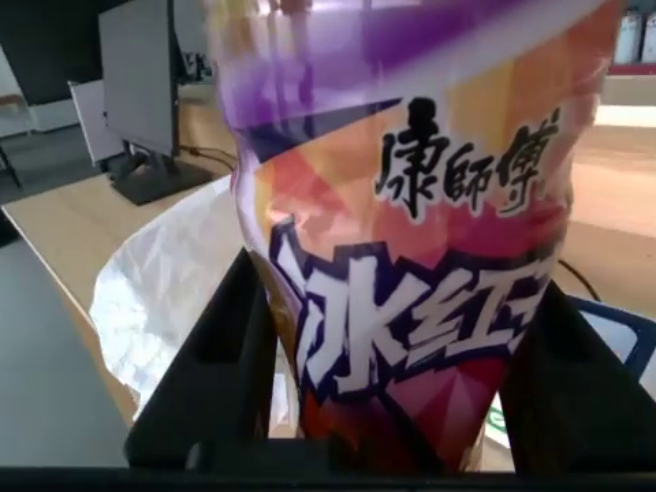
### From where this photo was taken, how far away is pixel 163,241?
0.438 metres

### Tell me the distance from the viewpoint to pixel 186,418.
0.070 metres

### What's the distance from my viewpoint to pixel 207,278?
0.474 metres

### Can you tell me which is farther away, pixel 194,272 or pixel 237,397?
Pixel 194,272

